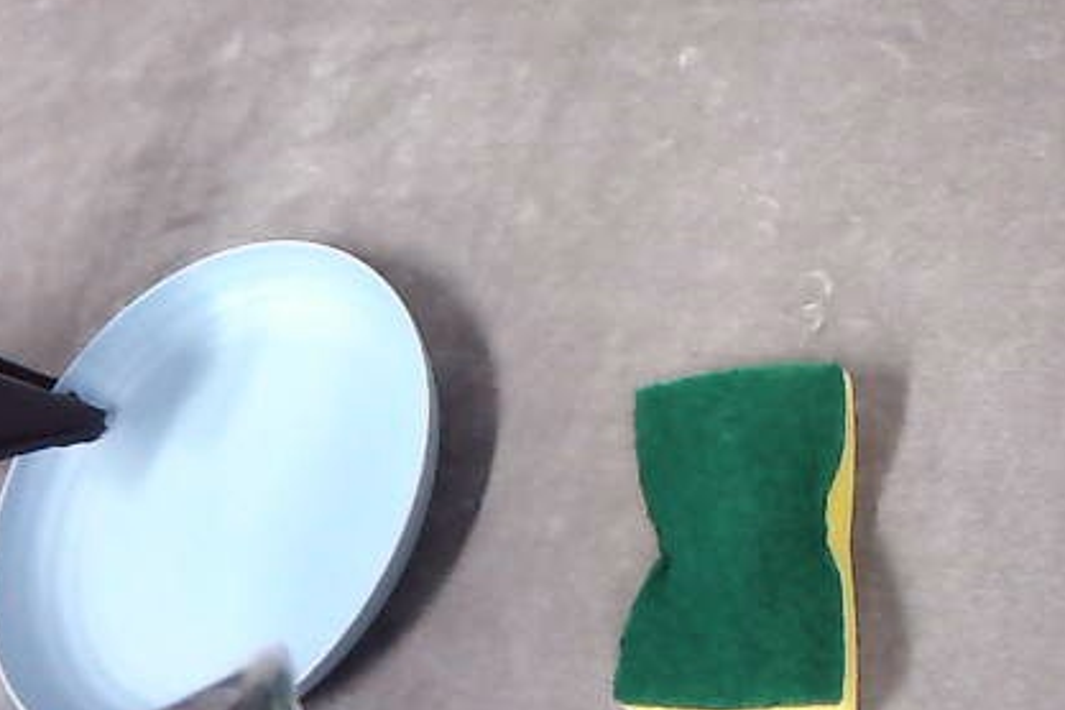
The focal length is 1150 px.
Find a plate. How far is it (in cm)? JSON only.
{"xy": [220, 499], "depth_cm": 43.7}
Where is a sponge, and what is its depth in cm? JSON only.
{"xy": [741, 532], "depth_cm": 31.9}
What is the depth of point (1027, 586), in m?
0.317
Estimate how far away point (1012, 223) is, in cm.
35.9
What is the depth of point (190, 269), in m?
0.458
